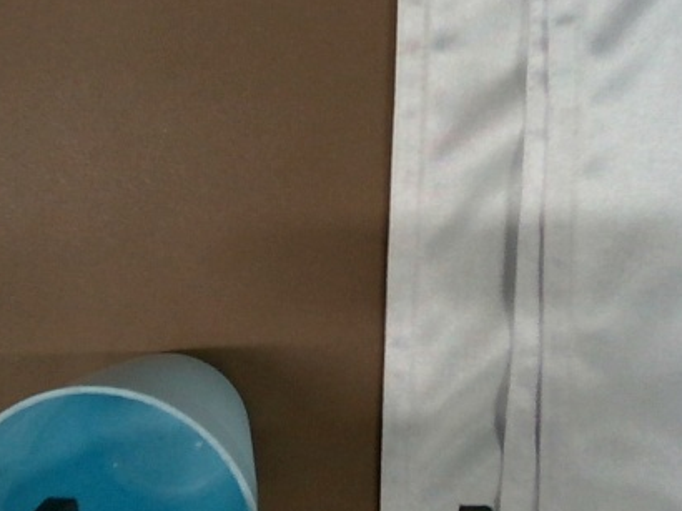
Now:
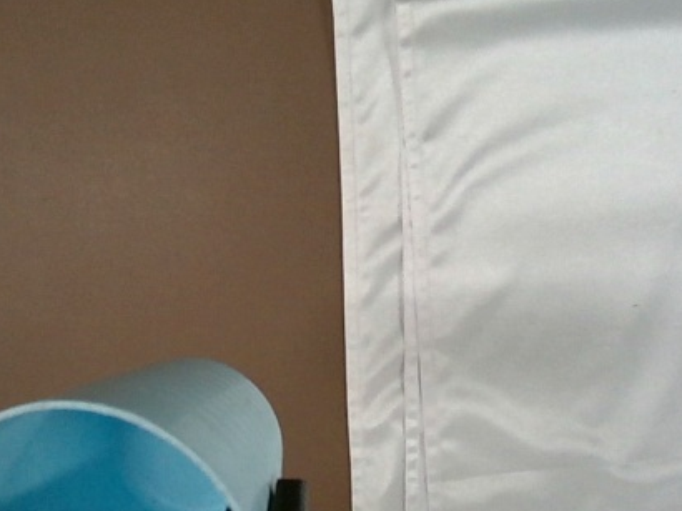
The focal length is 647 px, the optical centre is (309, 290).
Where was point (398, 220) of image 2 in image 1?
[517, 71]
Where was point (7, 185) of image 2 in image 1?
out of view
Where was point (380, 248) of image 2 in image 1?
[473, 132]
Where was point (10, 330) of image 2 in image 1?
out of view
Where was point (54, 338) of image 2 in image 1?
out of view
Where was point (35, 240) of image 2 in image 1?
out of view
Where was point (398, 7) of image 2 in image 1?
out of view
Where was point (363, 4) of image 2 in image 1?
out of view
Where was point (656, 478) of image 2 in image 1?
out of view
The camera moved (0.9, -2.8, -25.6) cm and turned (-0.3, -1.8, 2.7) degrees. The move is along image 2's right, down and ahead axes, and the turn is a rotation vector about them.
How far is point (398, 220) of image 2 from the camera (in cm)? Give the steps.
Same point in image 1: (517, 71)
Lens distortion: small
With the camera's turn undone = (517, 71) rotated by (0.3, 1.8, -2.7) degrees = (529, 55)
Shift in y = 55 - 220 = -165 px
Pixels from centre = 55 - 290 = -235 px
Depth = (focal length * move down - pixels from centre * move ahead) / shift = (647 * (-2.8) - (-235) * (-25.6)) / (-165) = (-1811.6 - 6016) / (-165) = -7827.6 / (-165) = 47.4 cm
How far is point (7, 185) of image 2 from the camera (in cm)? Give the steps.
Same point in image 1: out of view, so can't triangulate
Estimated depth ~ 47.5 cm
